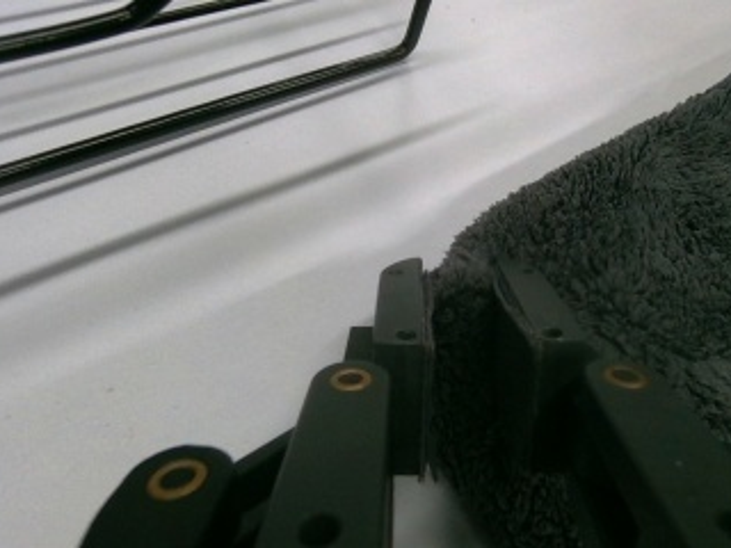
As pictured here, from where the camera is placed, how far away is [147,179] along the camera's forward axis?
0.123 meters

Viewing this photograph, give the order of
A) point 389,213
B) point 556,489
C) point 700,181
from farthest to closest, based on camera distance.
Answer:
point 389,213 > point 700,181 > point 556,489

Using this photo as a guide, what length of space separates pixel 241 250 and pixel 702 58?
179 mm

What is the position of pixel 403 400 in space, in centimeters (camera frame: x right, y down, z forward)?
(0.6, 1.9, 7.4)

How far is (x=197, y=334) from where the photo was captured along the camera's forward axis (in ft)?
0.358

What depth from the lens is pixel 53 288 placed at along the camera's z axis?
4.31 inches

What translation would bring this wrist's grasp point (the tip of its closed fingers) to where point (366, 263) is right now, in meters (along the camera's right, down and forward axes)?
(-0.018, -0.010, 0.009)

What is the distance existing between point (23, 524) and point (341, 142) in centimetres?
10.5

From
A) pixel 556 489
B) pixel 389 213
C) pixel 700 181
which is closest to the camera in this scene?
pixel 556 489

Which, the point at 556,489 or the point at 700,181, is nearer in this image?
the point at 556,489

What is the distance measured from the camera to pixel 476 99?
0.487 ft

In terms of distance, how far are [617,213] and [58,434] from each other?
0.117 meters

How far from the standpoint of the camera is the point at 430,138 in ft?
0.458

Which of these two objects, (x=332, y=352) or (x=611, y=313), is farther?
(x=332, y=352)

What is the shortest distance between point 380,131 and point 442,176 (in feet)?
0.071

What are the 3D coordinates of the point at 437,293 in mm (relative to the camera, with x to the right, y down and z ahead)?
(13, 4, 90)

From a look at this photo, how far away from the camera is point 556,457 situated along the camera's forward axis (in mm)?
72

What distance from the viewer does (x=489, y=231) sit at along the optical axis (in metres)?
0.092

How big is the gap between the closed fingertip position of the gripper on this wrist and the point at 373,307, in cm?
1.7

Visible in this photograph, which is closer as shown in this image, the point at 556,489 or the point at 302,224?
the point at 556,489

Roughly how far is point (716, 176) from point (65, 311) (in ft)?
0.472

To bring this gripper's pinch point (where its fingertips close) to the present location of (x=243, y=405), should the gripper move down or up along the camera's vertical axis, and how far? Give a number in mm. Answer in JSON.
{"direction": "down", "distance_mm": 19}

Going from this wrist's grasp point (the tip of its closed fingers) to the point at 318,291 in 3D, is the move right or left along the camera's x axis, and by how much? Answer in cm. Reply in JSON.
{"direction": "left", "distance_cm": 2.9}

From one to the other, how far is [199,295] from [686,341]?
0.100 metres

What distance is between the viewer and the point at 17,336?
10.5 cm

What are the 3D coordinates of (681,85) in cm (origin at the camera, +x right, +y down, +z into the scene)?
(11.1, -6.6, 16.5)

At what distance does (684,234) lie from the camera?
0.097 metres
